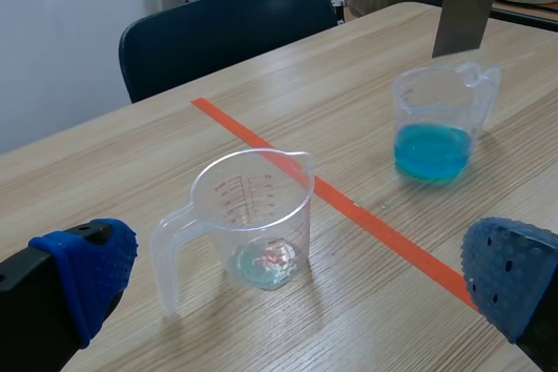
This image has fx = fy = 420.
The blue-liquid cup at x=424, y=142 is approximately 0.081m in width.
